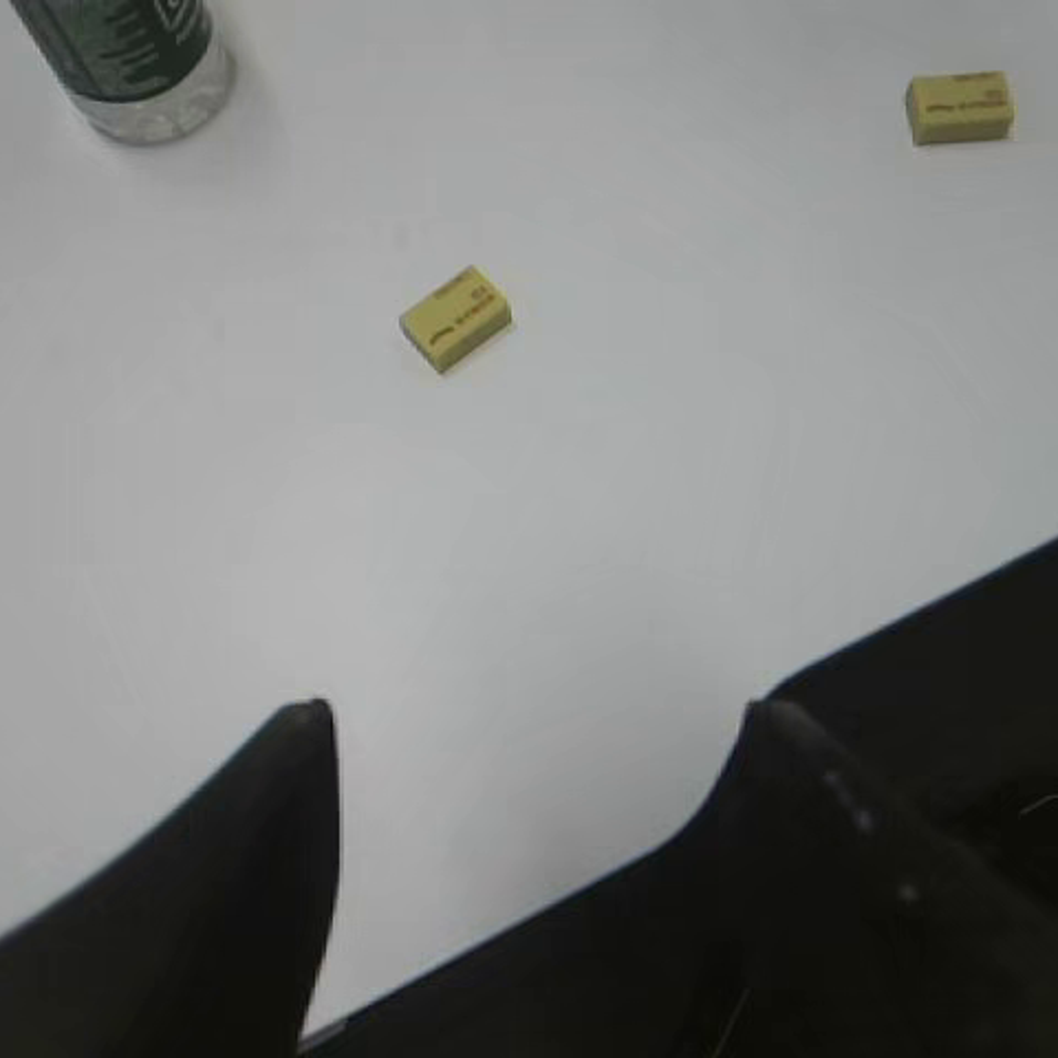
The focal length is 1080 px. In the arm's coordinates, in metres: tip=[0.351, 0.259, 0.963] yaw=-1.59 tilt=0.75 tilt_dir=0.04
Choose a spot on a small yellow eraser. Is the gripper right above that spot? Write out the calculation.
Small yellow eraser: pixel (466, 309)
Where the gripper would land: (555, 882)
Gap right in the picture ≈ -0.028 m
Gap up in the picture ≈ 0.177 m
Picture right, in the arm's axes = (cos(yaw), sin(yaw)) = (cos(-1.59), sin(-1.59)) = (-0.019, -1.000)
Picture up, in the arm's axes = (-sin(yaw), cos(yaw)) = (1.000, -0.019)
Move = gap right × picture right + gap up × picture up = -0.028 × (-0.019, -1.000) + 0.177 × (1.000, -0.019) = (0.178, 0.025) m
New position = tip + move = (0.351, 0.259) + (0.178, 0.025) = (0.529, 0.284) m
Length of the move = √(0.178² + 0.025²) = 0.180 m
Lined up (within 0.02 m)? 0.180 ≥ 0.02, so no
